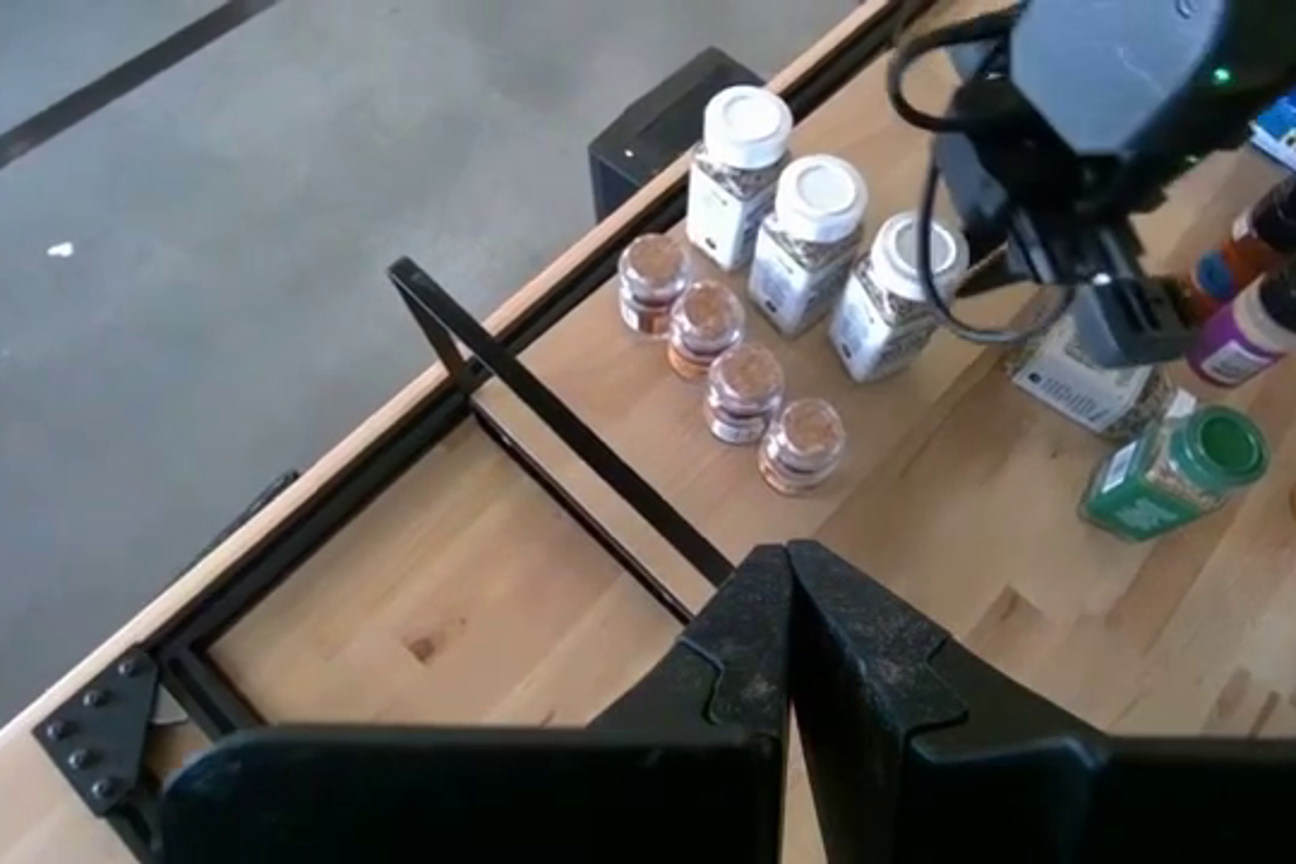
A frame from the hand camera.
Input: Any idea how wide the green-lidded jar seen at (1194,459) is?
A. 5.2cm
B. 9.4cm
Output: A.
